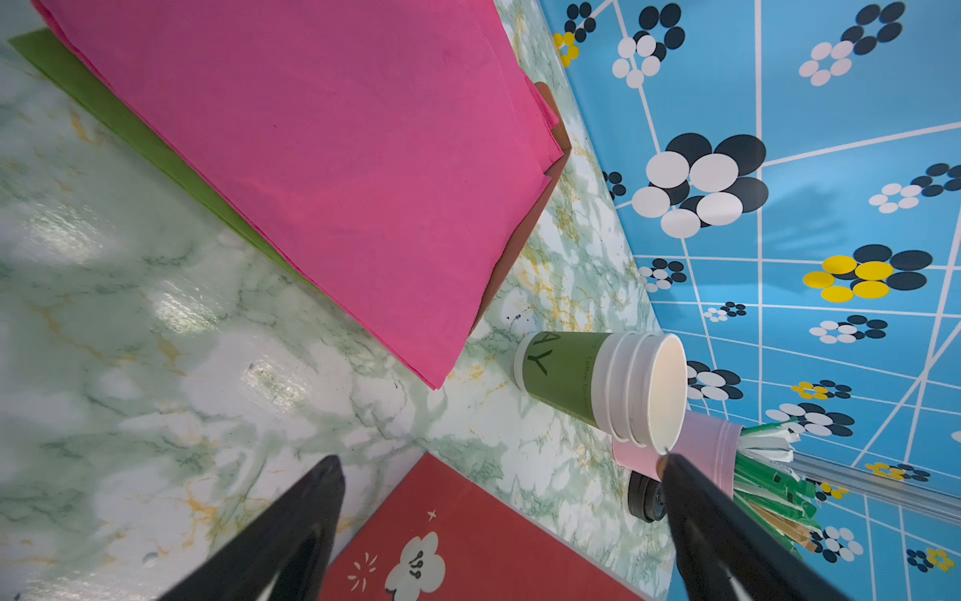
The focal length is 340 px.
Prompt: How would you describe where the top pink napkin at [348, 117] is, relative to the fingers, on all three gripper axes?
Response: left 7 centimeters; up 8 centimeters; forward 12 centimeters

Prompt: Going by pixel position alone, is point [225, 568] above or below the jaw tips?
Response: below

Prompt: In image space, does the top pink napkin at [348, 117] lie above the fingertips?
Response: yes

